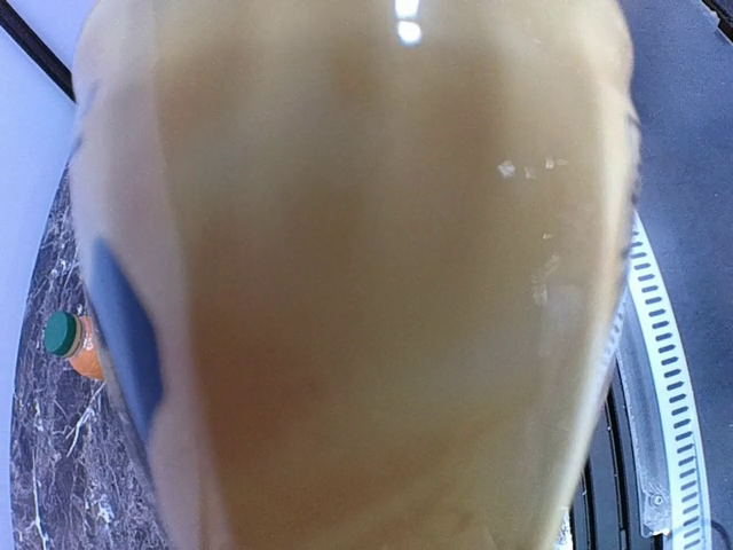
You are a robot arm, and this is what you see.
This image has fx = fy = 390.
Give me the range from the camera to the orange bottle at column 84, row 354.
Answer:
291 mm
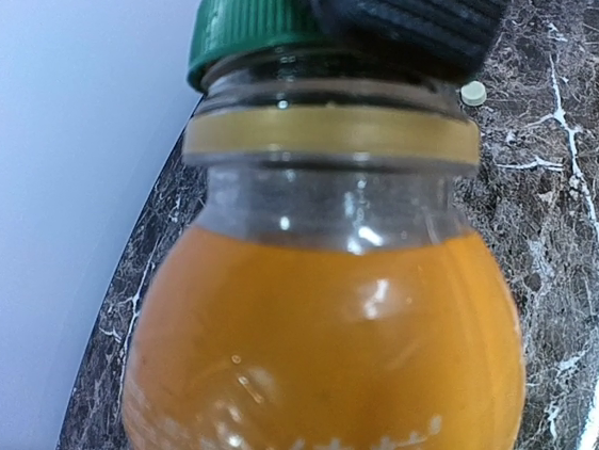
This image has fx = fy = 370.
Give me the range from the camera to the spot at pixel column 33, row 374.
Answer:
464 mm
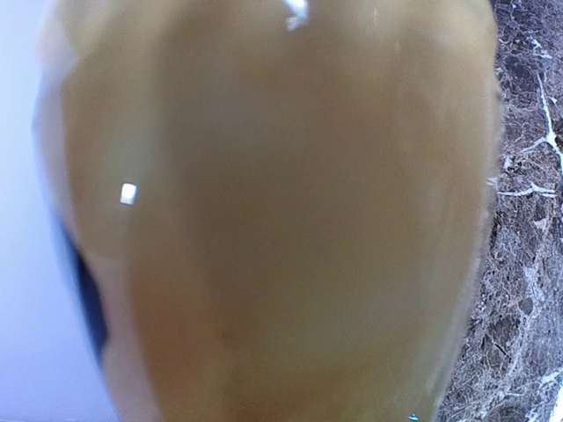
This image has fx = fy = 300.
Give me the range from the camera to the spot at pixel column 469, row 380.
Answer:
222 mm
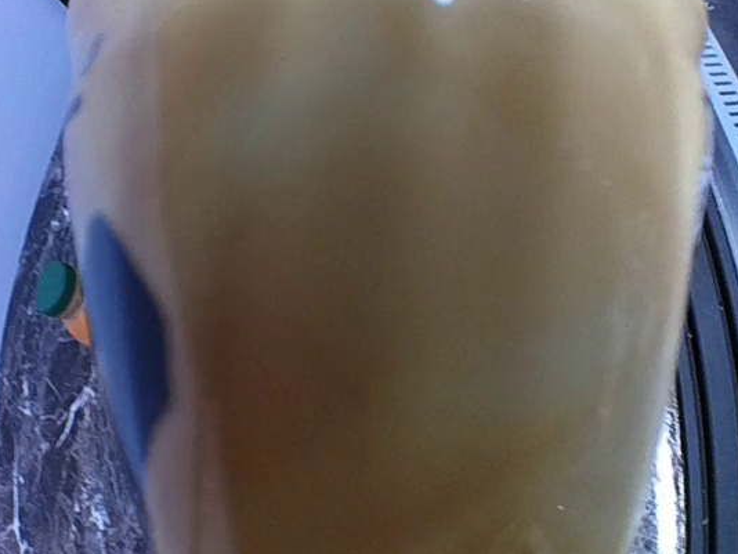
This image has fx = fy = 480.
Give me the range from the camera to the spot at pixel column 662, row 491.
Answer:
224 mm
